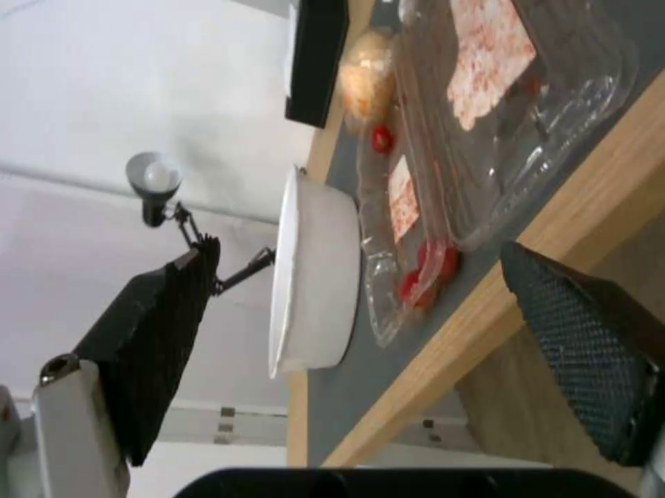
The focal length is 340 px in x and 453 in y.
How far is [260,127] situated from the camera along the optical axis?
97.8cm

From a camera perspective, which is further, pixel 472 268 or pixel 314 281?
pixel 314 281

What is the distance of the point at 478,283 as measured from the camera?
22.3 cm

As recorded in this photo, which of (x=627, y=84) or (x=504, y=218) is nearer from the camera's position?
(x=627, y=84)

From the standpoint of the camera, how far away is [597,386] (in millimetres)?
79

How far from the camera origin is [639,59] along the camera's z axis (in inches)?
5.48

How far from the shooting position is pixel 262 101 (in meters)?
0.926

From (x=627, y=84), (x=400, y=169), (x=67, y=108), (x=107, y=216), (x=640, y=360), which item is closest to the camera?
(x=640, y=360)

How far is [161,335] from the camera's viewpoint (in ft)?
0.287

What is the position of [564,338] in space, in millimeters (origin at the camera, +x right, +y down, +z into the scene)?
(62, 19, 90)

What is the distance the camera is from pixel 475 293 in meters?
0.225

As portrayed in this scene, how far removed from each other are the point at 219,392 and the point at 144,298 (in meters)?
1.107

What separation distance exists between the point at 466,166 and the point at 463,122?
23mm

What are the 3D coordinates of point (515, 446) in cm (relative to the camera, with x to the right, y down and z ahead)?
(63.2, 52.2, 115.9)

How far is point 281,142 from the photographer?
1011mm

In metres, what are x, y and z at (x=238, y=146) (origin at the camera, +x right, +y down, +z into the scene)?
(-0.286, -0.227, 1.016)

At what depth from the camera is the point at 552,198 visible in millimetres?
174

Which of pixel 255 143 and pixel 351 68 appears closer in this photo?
pixel 351 68

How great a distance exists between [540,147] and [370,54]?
241mm

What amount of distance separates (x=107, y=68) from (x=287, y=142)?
0.475m

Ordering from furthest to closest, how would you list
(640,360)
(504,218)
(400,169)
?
(400,169)
(504,218)
(640,360)

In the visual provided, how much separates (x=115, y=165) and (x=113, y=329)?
45.46 inches

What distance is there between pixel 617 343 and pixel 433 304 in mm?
197
